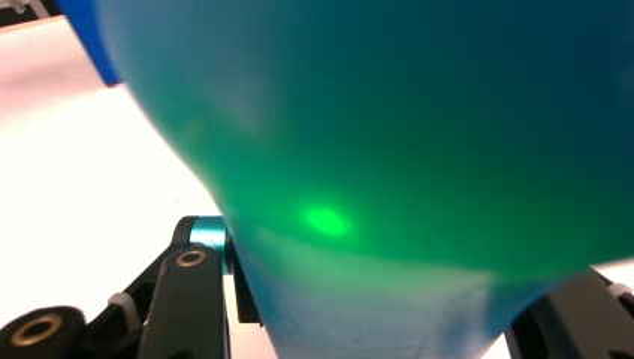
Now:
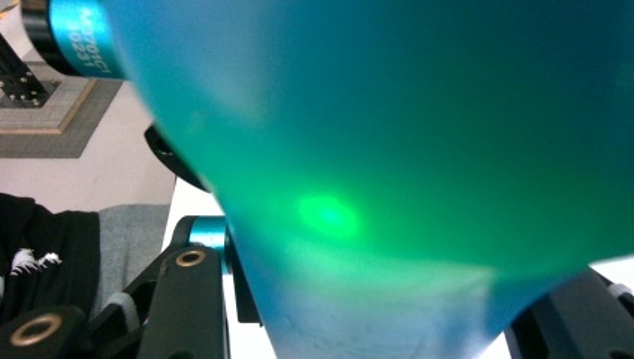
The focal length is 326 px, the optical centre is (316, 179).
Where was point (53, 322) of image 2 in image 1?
on the gripper
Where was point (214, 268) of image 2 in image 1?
on the gripper
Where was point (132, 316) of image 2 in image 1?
on the gripper
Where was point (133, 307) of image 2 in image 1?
on the gripper
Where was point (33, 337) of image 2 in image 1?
on the gripper
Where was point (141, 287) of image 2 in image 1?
on the gripper
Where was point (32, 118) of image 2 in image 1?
out of view
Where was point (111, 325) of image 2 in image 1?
on the gripper
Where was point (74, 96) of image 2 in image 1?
out of view
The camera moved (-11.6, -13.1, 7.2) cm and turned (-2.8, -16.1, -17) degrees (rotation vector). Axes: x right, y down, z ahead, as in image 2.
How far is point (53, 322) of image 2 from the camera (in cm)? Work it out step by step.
Same point in image 1: it moves with the camera, so can't triangulate
Depth ≈ 5.6 cm
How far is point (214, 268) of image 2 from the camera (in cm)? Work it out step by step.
Same point in image 1: it moves with the camera, so can't triangulate
Depth ≈ 7.1 cm
